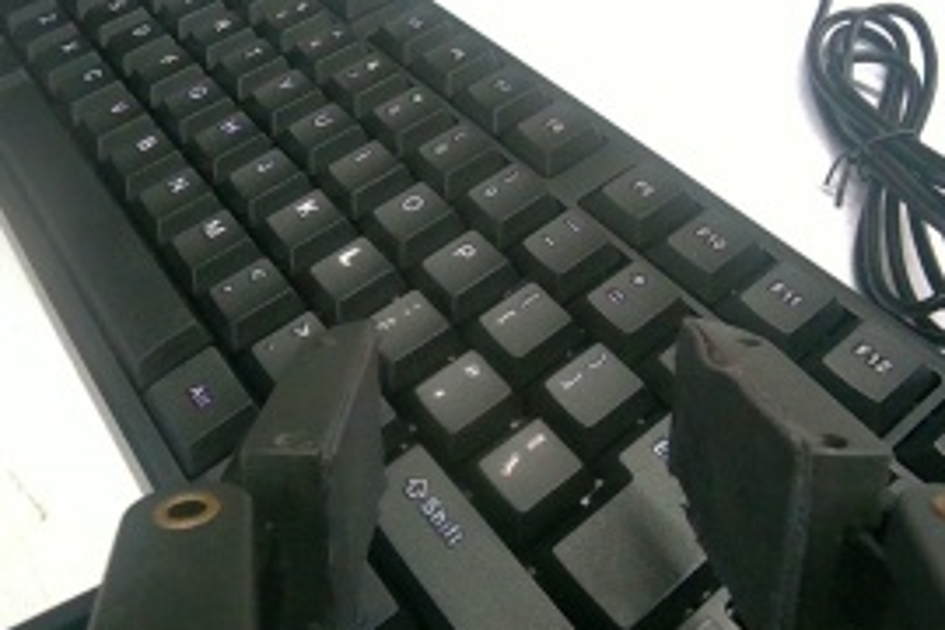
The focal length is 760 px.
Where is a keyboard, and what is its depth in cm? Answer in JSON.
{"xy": [285, 162], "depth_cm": 17.7}
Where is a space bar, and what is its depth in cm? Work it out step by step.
Pixel: (155, 334)
Edge pixels: (57, 249), (118, 207)
Apparent size = √((118 − 57)² + (249 − 207)²) = 74 px
Physical size ≈ 1.6 cm
Depth = focal length × physical size / apparent size = 760 × 1.6 / 74 = 16.4 cm
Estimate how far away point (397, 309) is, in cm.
15.0
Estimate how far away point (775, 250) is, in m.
0.153
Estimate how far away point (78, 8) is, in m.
0.227
